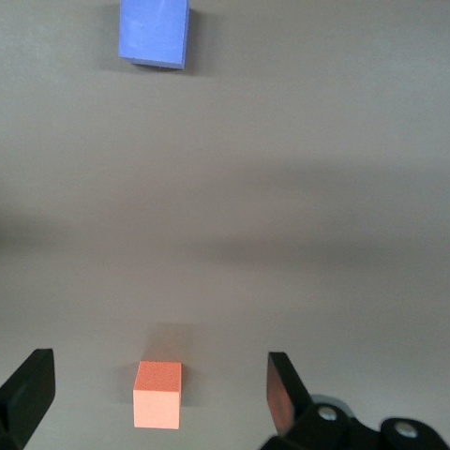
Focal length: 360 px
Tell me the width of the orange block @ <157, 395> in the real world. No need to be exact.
6 centimetres
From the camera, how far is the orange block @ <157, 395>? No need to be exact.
47 centimetres
